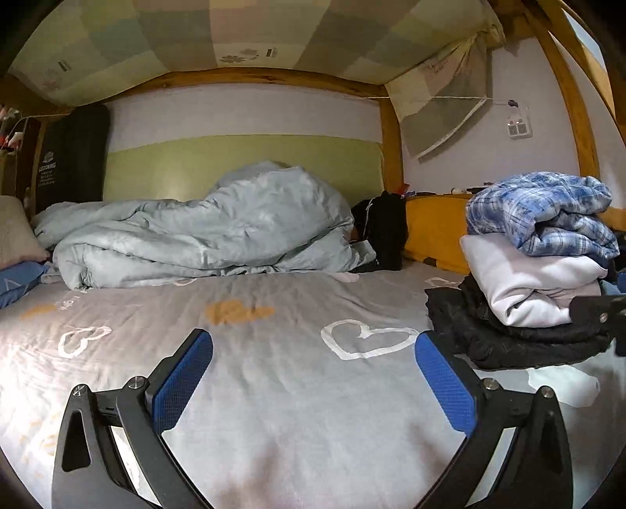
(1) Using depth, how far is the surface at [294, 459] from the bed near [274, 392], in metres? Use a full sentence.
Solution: The 3D distance between the surface at [294, 459] and the bed near [274, 392] comes to 0.087 m.
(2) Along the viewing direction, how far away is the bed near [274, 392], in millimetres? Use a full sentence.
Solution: The camera is separated from the bed near [274, 392] by 215 mm.
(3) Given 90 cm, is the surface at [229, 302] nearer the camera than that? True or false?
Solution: True.
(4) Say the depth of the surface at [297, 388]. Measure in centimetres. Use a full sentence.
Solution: The camera is separated from the surface at [297, 388] by 22.0 cm.
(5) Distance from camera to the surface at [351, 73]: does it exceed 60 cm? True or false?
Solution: True.
